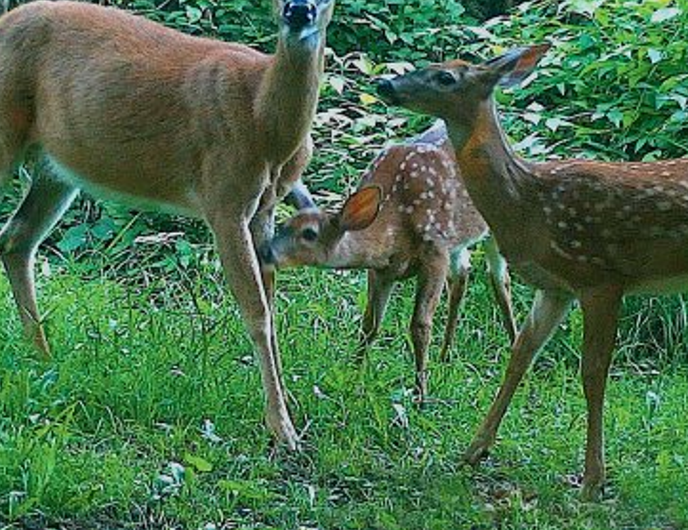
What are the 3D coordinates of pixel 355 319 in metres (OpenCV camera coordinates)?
(0.05, 0.23, 7.10)

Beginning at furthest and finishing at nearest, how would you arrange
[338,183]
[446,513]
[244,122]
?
[338,183]
[244,122]
[446,513]

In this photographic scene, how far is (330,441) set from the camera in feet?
17.7

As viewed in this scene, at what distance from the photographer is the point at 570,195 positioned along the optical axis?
5.30 meters

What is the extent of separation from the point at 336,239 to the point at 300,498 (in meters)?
1.76

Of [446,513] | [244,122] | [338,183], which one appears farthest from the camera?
[338,183]

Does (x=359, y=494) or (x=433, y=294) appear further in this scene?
(x=433, y=294)

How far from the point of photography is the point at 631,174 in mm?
5346

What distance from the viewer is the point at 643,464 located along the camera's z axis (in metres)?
5.42

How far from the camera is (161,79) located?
6125 mm

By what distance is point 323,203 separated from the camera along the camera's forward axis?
8004 millimetres

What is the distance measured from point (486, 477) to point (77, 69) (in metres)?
2.28

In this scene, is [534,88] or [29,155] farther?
[534,88]

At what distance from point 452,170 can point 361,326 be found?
2.43 feet

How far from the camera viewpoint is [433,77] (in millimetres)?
5442

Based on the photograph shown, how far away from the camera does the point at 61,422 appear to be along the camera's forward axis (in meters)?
5.26

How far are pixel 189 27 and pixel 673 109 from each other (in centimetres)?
407

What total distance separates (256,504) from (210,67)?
6.52 ft

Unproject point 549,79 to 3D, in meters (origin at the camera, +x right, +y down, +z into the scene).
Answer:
(1.04, -0.94, 8.24)

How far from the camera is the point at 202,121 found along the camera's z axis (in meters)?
5.93

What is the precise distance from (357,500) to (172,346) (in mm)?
1375

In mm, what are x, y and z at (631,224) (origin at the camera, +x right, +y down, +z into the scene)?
(916, -131, 5218)
